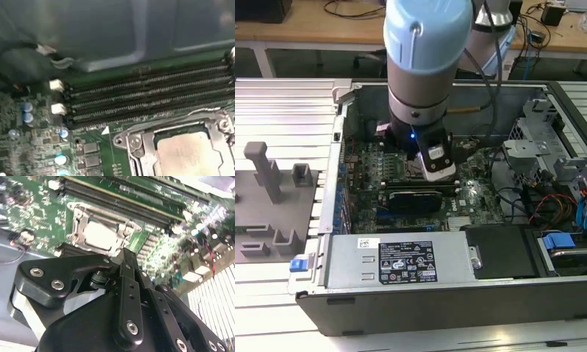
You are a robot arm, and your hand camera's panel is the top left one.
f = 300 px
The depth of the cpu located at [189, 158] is 21.9 cm.
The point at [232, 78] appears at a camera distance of 24.2 cm.
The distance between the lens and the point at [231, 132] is 22.5 cm.
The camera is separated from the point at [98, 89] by 25.5 cm.
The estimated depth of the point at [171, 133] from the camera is 23.0 cm.
